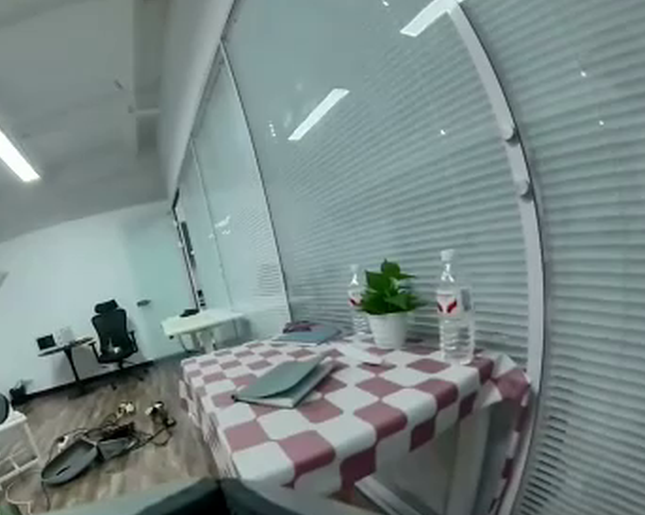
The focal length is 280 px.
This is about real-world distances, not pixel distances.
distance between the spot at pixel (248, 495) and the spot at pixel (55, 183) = 17 feet
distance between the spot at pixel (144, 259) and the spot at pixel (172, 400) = 8 feet
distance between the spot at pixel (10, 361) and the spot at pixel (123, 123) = 13 feet
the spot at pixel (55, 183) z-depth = 10 feet
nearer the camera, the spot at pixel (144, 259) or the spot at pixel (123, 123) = the spot at pixel (123, 123)
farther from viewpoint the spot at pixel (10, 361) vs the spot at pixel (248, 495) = the spot at pixel (10, 361)
